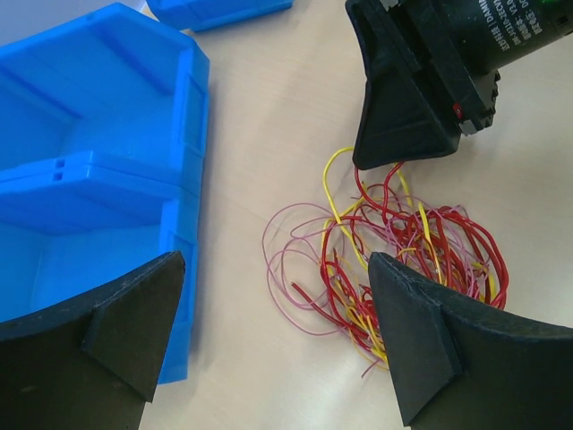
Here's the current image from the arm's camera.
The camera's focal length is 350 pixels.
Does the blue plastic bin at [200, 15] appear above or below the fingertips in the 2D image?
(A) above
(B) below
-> A
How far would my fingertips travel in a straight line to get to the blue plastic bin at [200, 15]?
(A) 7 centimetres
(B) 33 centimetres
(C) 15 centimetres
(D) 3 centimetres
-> B
